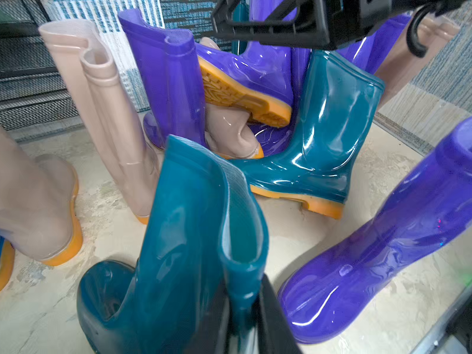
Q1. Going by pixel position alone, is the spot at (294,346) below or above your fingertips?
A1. below

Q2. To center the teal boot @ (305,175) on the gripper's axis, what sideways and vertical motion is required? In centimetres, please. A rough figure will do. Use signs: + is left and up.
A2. [-11, -8]

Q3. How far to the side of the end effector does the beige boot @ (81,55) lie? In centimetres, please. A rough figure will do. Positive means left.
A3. 17

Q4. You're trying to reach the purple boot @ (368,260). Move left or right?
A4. right

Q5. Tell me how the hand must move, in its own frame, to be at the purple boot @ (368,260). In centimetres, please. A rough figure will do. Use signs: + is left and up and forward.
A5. [-15, -11, 11]

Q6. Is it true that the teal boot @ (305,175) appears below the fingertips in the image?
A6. no

